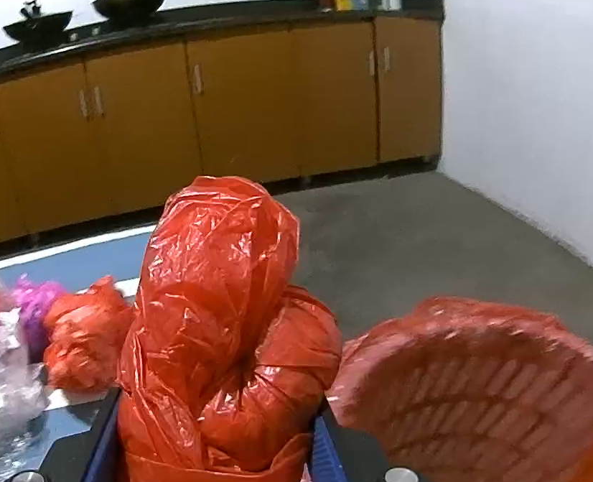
(1) Roughly how far is the spot at pixel (80, 309) from the spot at pixel (512, 85) in the actual scene in m? Just the number.
Solution: 1.76
(2) depth of the spot at pixel (263, 175)
[m] Just the number.
Solution: 1.84
(3) the spot at pixel (80, 309) further from lens than the spot at pixel (116, 3)
Return a boolean.
Solution: False
